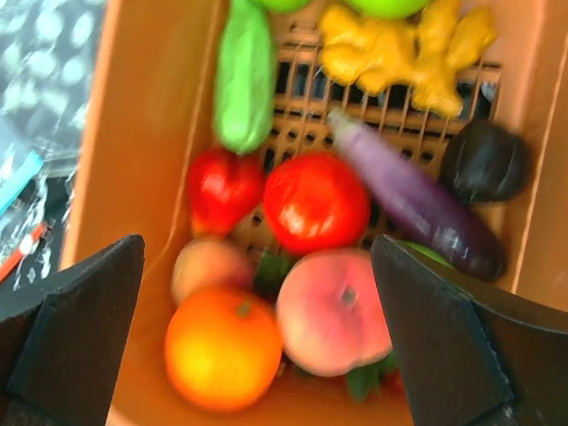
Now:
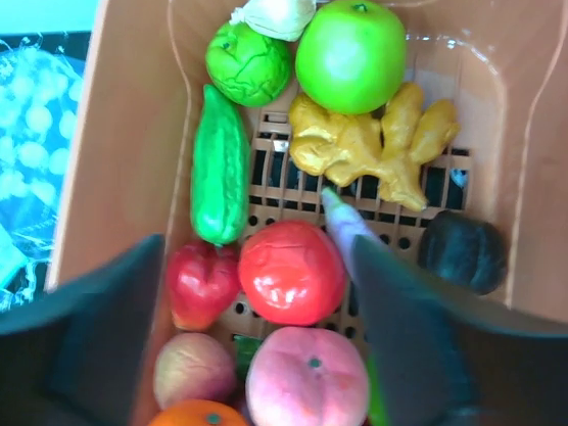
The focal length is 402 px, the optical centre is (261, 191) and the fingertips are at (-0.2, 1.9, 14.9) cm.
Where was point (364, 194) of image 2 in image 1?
[390, 105]
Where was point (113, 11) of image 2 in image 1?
out of view
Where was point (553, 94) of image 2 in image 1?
out of view
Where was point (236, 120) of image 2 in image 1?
[264, 23]
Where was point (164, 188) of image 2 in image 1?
[188, 89]
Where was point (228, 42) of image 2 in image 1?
out of view
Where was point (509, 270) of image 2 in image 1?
[536, 174]
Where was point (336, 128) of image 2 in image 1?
[369, 34]
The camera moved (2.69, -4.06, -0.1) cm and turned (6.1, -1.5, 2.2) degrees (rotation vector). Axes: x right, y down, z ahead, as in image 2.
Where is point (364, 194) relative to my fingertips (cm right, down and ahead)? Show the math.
Match in image 1: (390, 105)
Lens distortion: small
Without the rotation = (390, 105) rotated by (-6.1, 1.5, -2.2) degrees = (397, 143)
Disparity in y = 143 - 194 = -51 px
Pixels from centre = 143 - 191 = -48 px
Depth = (focal length * move down - pixels from centre * move ahead) / disparity = (402 * (-4.06) - (-48) * (-0.1)) / (-51) = (-1632.12 - 4.8) / (-51) = -1636.92 / (-51) = 32.1 cm
Right of the camera = (x - centre x) * depth / focal length = (364 - 261) * 32.1 / 402 = 8.2 cm
Down from the camera = (y - centre y) * depth / focal length = (194 - 191) * 32.1 / 402 = 0.2 cm
Offset = (right, down, depth) - fingertips = (8.2, 0.2, 32.1) - (-0.2, 1.9, 14.9) = (8.4, -1.7, 17.2) cm
If I closed now, would that point be between the fingertips? no
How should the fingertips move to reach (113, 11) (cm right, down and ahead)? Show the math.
Match in image 1: out of view, so can't triangulate
Estimated depth ≈ 24.1 cm
Right of the camera ≈ -9.0 cm
Down from the camera ≈ -10.9 cm
Offset = (right, down, depth) - fingertips = (-9.0, -10.9, 24.1) - (-0.2, 1.9, 14.9) = (-8.8, -12.8, 9.2) cm
If I closed now, would that point be between the fingertips? no
